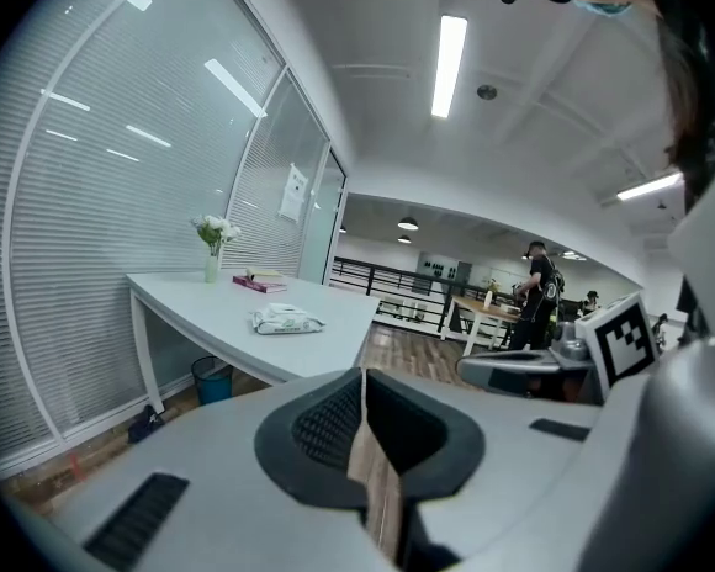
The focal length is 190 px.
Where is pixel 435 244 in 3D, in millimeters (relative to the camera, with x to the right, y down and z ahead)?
(1816, -954, 4047)

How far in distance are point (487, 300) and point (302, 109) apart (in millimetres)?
3036

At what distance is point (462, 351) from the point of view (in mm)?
2535

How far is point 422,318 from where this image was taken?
10.944 ft

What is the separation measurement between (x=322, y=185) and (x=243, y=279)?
6.446 ft

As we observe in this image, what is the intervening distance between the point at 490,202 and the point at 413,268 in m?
2.125

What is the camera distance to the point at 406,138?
2.705 metres

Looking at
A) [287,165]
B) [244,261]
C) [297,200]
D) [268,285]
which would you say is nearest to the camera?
[268,285]

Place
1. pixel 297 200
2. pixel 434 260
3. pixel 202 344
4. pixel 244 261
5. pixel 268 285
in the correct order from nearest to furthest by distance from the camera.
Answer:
pixel 202 344
pixel 268 285
pixel 244 261
pixel 297 200
pixel 434 260

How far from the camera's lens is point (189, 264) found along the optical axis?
2.782ft

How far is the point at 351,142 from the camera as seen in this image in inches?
102.29

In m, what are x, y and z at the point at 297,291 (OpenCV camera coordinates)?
(-0.332, 0.032, 1.010)

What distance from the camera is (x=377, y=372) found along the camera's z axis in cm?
10.3

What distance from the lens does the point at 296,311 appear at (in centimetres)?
53.4

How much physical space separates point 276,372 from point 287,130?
1.830m

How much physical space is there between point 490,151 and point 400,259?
290.0cm

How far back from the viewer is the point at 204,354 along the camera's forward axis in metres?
1.050

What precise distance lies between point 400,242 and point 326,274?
2.034 m

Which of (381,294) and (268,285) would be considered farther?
(381,294)

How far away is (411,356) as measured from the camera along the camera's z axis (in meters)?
2.165

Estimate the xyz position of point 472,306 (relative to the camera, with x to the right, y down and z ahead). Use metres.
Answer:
(1.478, 0.273, 2.155)

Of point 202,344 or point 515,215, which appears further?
point 515,215
